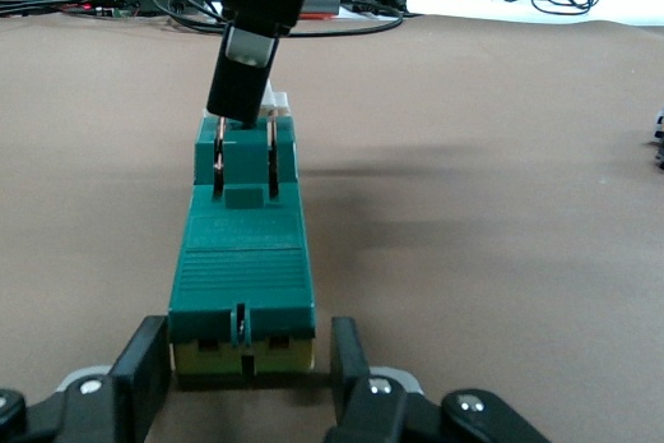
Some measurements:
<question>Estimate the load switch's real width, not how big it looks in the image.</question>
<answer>Maybe 43 millimeters.</answer>
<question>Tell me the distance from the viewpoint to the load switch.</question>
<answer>Roughly 159 millimeters.</answer>
